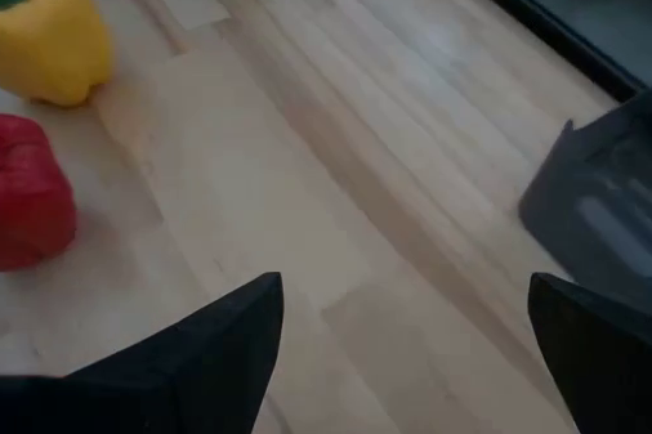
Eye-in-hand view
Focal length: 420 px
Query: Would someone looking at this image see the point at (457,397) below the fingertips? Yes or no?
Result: Yes.
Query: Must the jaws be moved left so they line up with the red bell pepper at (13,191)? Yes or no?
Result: Yes.
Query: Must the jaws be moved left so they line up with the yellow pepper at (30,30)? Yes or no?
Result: Yes.
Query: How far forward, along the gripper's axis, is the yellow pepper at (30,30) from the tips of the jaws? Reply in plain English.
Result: Looking down the gripper's axis, the fingertips are behind the yellow pepper at (30,30) by 16.8 cm.
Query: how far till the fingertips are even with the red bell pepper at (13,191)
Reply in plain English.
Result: Along the gripper's pointing direction, the red bell pepper at (13,191) lies ahead of the fingertips by 8.7 cm.
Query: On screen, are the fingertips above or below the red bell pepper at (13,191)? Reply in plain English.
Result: In the image, the fingertips are below the red bell pepper at (13,191).
